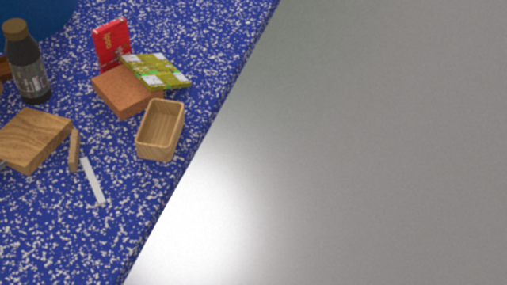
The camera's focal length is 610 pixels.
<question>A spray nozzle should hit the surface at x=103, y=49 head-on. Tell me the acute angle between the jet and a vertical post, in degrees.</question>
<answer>90°</answer>
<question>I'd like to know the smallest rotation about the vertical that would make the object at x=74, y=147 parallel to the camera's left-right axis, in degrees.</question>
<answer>85°</answer>
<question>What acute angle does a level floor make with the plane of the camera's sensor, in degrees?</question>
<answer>40°</answer>
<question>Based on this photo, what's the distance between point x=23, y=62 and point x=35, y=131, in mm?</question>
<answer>92 millimeters</answer>
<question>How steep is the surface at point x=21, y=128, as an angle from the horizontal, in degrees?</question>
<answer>13°</answer>
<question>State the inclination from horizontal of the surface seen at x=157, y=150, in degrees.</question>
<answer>89°</answer>
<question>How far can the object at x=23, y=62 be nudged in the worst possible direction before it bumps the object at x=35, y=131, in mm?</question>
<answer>5 millimeters</answer>
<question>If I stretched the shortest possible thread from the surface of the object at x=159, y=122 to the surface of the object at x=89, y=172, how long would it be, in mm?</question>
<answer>61 millimeters</answer>
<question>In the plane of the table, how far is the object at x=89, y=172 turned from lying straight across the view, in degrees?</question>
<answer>63°</answer>
